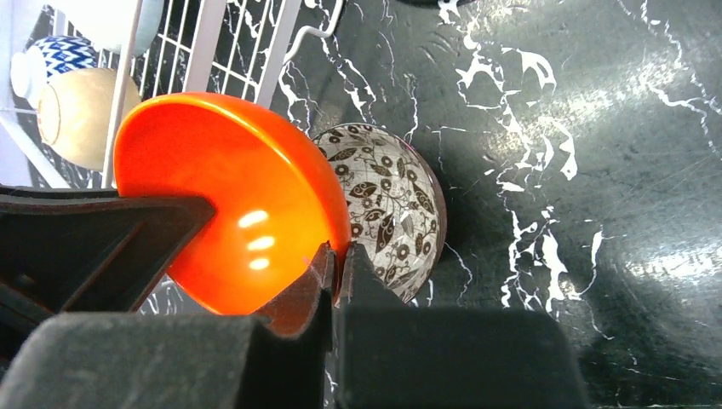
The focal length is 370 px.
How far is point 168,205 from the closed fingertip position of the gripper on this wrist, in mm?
91

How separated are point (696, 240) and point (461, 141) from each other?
130 mm

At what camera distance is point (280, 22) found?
0.252 meters

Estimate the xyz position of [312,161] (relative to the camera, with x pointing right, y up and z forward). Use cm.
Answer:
(-1.7, 1.6, 12.8)

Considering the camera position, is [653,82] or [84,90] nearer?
[653,82]

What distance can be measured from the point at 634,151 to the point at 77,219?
0.263 meters

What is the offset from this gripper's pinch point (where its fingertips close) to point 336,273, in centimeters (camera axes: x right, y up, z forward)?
(-0.1, -0.4, -2.4)

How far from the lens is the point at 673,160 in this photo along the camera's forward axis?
0.181 meters

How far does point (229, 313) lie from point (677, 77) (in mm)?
249

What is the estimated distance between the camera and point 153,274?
174 millimetres

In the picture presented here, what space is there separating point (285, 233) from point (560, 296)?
0.532 ft

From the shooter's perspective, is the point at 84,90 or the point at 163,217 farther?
the point at 84,90

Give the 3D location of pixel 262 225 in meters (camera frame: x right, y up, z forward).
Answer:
(-0.051, -0.009, 0.191)

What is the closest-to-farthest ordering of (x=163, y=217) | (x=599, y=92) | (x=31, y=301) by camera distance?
(x=31, y=301) < (x=163, y=217) < (x=599, y=92)

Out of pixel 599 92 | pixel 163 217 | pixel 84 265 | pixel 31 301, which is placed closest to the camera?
pixel 31 301

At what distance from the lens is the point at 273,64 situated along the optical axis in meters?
0.258

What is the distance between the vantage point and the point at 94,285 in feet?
0.517

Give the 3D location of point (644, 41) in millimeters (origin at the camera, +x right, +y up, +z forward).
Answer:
(142, 84, 183)

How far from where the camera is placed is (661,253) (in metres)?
0.187

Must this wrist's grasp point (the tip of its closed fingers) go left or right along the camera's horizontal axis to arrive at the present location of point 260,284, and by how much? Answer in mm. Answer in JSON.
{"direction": "left", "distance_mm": 44}

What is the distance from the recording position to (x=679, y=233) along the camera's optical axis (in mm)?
182

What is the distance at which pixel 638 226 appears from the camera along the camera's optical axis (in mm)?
191

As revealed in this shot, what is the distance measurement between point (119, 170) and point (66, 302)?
57mm

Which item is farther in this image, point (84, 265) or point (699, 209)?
point (699, 209)

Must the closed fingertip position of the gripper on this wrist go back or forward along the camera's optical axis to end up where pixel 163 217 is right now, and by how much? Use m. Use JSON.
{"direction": "forward", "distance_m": 0.026}

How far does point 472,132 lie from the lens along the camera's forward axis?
0.772 ft

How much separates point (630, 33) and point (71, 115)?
439 mm
